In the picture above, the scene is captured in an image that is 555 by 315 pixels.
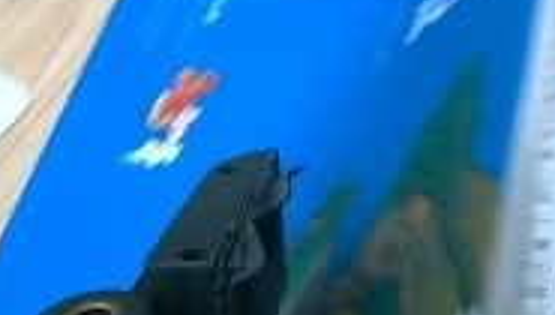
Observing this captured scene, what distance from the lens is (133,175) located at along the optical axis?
182 mm

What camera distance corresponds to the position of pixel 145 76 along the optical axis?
0.673 feet

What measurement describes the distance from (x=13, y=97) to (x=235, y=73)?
12.6 cm

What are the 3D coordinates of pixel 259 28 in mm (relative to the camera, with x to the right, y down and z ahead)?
(-4, -37, 197)

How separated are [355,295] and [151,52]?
119 millimetres

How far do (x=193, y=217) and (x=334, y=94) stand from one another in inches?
3.33

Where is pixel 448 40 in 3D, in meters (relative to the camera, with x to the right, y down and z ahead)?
(0.040, -0.027, 0.149)

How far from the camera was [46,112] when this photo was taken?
26.9 centimetres

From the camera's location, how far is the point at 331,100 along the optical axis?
16.6cm

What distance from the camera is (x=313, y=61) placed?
0.179 metres

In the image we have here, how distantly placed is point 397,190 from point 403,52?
0.043 m

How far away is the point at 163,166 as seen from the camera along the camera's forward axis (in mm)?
179

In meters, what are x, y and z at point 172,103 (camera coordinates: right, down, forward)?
(-0.028, -0.015, 0.193)

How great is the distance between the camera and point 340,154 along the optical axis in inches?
5.91

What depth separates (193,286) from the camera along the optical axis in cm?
7.7

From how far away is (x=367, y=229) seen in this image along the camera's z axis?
12.9 cm

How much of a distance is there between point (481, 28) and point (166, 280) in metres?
0.098
